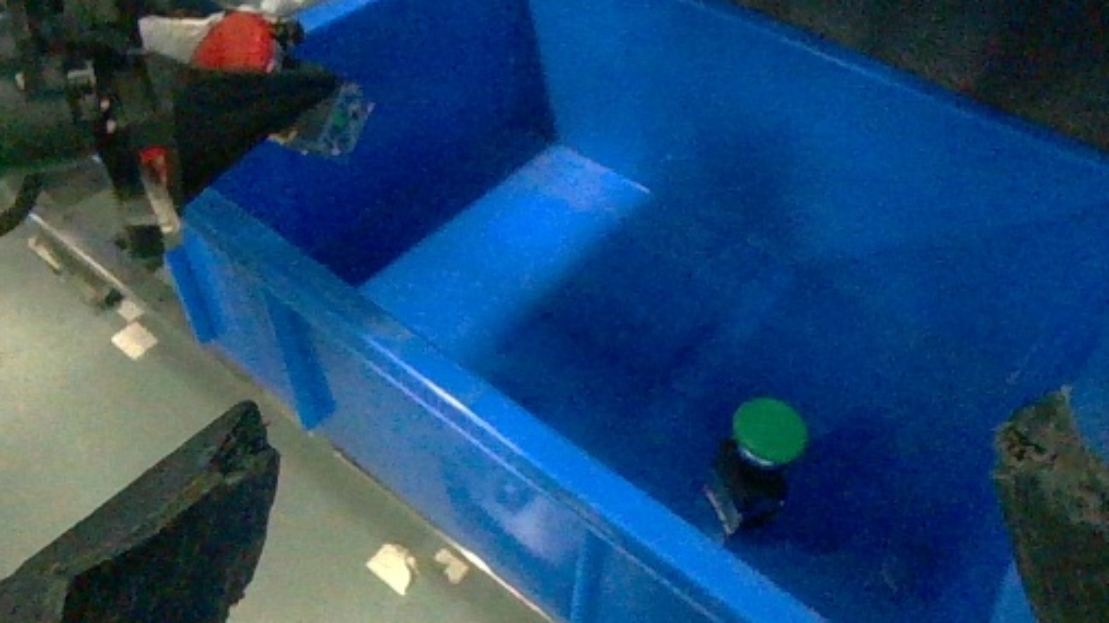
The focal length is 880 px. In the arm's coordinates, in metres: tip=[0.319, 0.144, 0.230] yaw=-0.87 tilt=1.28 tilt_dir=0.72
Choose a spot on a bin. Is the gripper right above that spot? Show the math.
Bin: at (499, 405)
Spot straight below the gripper: below the image
Gap right in the image ≈ -0.039 m
Gap up in the image ≈ 0.126 m
Image right, in the arm's axes = (cos(yaw), sin(yaw)) = (cos(-0.87), sin(-0.87)) = (0.645, -0.764)
Image up, in the arm's axes = (-sin(yaw), cos(yaw)) = (0.764, 0.645)
Move = gap right * image right + gap up * image up = -0.039 * (0.645, -0.764) + 0.126 * (0.764, 0.645) = (0.071, 0.111) m
New position = tip + move = (0.319, 0.144) + (0.071, 0.111) = (0.390, 0.255) m
Length of the move = sqrt(0.071^2 + 0.111^2) = 0.132 m
Lined up (within 0.02 m)? 0.132 >= 0.02, so no
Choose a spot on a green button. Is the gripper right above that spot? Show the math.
Green button: at (764, 447)
Spot straight below the gripper: below the image
Gap right in the image ≈ 0.080 m
Gap up in the image ≈ 0.168 m
Image right, in the arm's axes = (cos(yaw), sin(yaw)) = (cos(-0.87), sin(-0.87)) = (0.645, -0.764)
Image up, in the arm's axes = (-sin(yaw), cos(yaw)) = (0.764, 0.645)
Move = gap right * image right + gap up * image up = 0.080 * (0.645, -0.764) + 0.168 * (0.764, 0.645) = (0.180, 0.047) m
New position = tip + move = (0.319, 0.144) + (0.180, 0.047) = (0.499, 0.191) m
Length of the move = sqrt(0.180^2 + 0.047^2) = 0.186 m
Lined up (within 0.02 m)? 0.186 >= 0.02, so no
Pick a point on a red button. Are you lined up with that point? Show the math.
Red button: at (237, 38)
Spot straight below the gripper: below the image
Gap right in the image ≈ -0.146 m
Gap up in the image ≈ 0.243 m
Image right, in the arm's axes = (cos(yaw), sin(yaw)) = (cos(-0.87), sin(-0.87)) = (0.645, -0.764)
Image up, in the arm's axes = (-sin(yaw), cos(yaw)) = (0.764, 0.645)
Move = gap right * image right + gap up * image up = -0.146 * (0.645, -0.764) + 0.243 * (0.764, 0.645) = (0.091, 0.268) m
New position = tip + move = (0.319, 0.144) + (0.091, 0.268) = (0.410, 0.412) m
Length of the move = sqrt(0.091^2 + 0.268^2) = 0.283 m
Lined up (within 0.02 m)? 0.283 >= 0.02, so no
